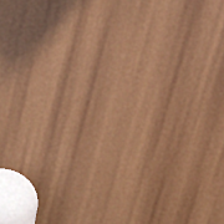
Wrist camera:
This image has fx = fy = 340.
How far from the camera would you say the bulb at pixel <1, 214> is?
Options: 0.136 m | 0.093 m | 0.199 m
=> 0.136 m
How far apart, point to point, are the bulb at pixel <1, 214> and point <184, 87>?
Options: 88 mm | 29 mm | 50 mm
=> 88 mm
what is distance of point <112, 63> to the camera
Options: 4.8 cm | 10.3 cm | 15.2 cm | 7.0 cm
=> 15.2 cm
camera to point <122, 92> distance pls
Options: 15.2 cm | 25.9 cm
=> 15.2 cm
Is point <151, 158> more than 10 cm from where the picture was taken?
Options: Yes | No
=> Yes
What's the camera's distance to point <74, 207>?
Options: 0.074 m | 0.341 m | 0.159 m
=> 0.159 m
